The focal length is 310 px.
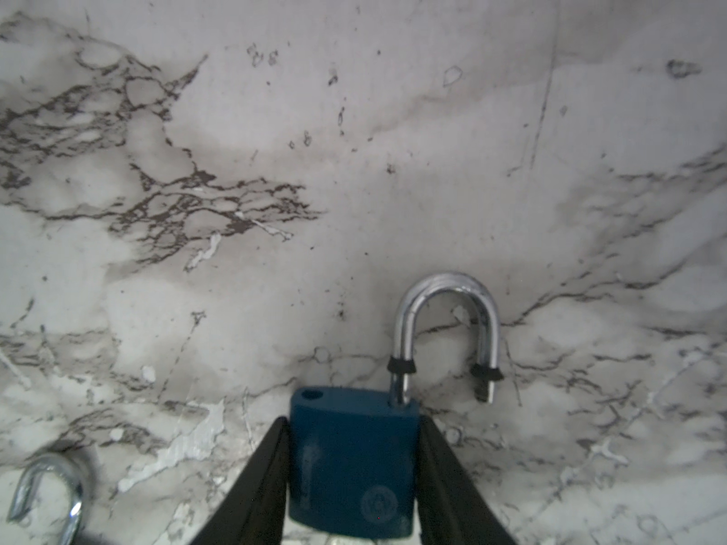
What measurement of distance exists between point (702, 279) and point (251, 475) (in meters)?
0.13

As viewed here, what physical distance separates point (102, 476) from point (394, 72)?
6.26 inches

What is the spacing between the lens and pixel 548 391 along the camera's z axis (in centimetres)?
9.6

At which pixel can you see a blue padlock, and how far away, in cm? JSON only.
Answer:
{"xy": [354, 462], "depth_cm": 8.6}

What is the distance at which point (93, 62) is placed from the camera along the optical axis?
9.4 centimetres

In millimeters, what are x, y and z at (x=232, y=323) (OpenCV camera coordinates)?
(-43, 15, 99)

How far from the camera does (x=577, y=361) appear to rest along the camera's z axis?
9.5 centimetres

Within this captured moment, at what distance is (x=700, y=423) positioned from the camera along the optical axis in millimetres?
95

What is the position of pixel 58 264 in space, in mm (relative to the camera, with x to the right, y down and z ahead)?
(-103, -3, 100)

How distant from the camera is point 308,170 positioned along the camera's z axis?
94mm

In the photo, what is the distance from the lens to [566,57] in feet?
0.29

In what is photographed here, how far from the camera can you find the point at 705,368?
0.09 m

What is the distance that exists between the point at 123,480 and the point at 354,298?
10.0cm

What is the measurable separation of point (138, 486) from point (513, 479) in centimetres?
12.5

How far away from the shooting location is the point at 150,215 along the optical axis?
3.83 inches
